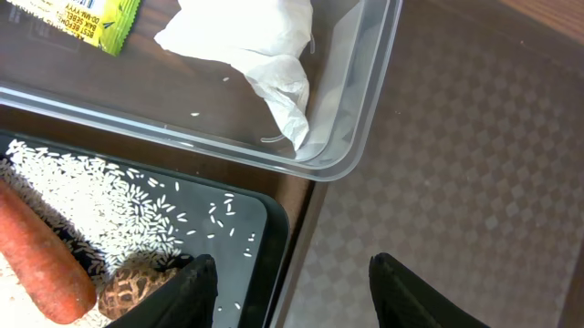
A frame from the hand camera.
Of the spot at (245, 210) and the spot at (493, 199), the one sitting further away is the spot at (493, 199).
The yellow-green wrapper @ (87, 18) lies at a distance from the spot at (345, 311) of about 0.281 metres.
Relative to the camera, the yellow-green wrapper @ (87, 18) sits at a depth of 0.184 metres.
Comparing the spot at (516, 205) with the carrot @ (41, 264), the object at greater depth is the spot at (516, 205).
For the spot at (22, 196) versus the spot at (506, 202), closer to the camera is the spot at (22, 196).
